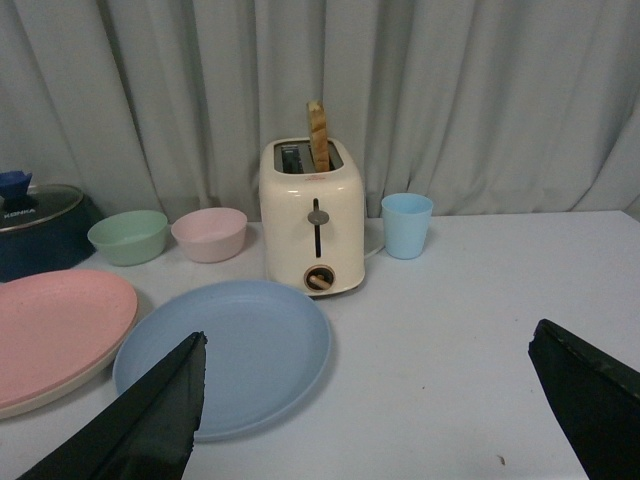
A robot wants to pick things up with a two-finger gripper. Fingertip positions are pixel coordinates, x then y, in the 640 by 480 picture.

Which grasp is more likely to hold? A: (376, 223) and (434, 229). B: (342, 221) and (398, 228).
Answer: A

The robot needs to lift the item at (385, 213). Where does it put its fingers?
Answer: [[375, 225], [433, 233]]

